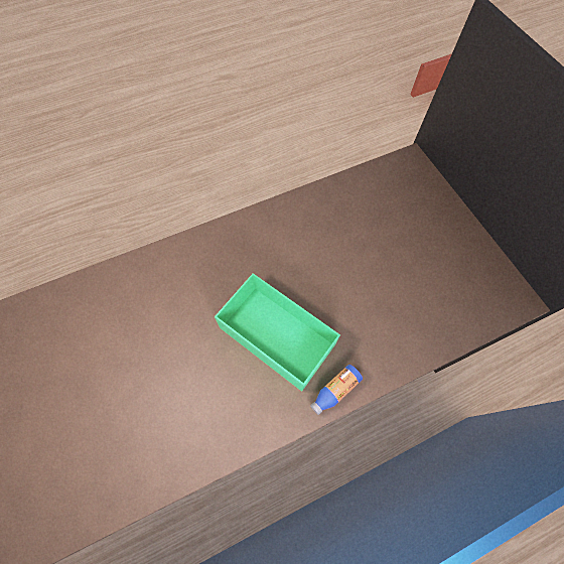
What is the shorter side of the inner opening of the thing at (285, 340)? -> 14.8 cm
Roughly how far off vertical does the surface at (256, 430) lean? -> 90°
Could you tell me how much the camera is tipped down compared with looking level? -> 66°
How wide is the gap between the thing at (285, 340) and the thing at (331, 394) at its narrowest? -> 3.7 cm
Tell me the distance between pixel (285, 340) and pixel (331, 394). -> 19.2 cm
